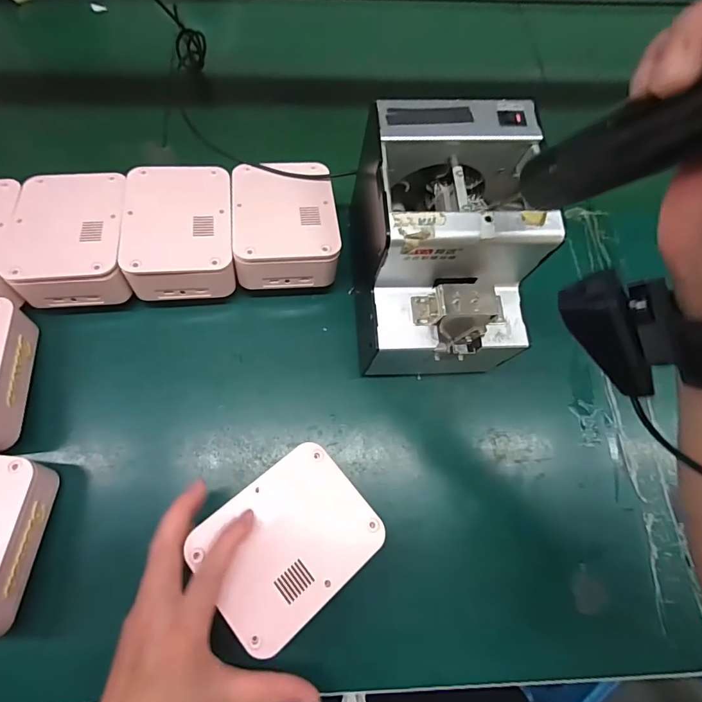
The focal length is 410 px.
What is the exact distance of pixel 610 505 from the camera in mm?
390

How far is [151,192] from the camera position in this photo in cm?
37.9

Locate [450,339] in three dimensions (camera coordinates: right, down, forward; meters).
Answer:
(0.077, -0.009, 0.341)

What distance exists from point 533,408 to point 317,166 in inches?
12.68

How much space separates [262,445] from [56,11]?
715mm

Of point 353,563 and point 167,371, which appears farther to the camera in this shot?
point 167,371

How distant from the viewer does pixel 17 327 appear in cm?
33.5

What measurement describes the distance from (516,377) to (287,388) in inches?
8.71

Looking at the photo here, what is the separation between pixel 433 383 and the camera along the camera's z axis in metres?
0.408

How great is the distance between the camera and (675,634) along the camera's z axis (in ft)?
1.184

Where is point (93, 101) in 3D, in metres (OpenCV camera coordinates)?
(-0.436, -0.419, 0.661)

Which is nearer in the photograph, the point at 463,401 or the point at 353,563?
the point at 353,563

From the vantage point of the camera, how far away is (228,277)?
37.1 centimetres

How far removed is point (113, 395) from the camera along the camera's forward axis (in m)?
0.362

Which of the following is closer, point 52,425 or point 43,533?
point 43,533

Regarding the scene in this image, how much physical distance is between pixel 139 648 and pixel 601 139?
376mm

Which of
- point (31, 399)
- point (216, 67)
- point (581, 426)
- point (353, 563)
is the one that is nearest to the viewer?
point (353, 563)

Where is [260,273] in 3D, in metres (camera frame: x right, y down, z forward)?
(-0.086, -0.072, 0.376)

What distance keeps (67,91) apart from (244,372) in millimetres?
647

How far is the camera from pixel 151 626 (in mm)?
241

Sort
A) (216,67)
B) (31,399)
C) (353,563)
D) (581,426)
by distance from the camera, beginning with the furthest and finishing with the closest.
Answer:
(216,67)
(581,426)
(31,399)
(353,563)

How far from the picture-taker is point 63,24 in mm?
593

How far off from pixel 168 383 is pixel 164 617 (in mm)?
197
